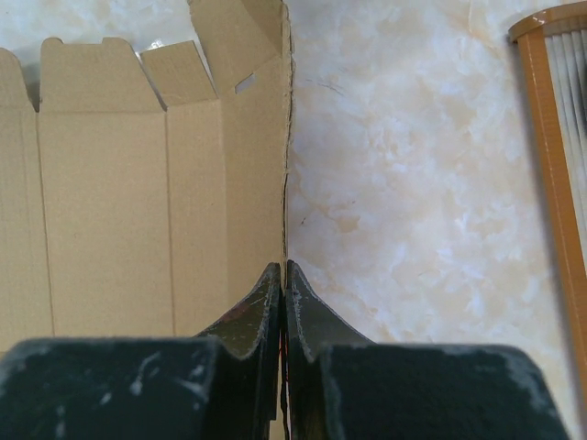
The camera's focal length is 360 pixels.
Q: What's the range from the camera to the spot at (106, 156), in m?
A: I'd estimate 0.249 meters.
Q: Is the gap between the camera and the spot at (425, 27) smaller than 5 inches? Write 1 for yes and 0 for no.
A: 0
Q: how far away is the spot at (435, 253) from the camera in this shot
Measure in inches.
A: Somewhere near 12.3 inches.
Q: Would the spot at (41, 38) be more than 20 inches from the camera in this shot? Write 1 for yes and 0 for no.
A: 0
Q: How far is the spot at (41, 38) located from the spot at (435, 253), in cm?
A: Around 35.1 centimeters, point to point.
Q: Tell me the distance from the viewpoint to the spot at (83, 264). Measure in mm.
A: The spot at (83, 264) sits about 252 millimeters away.
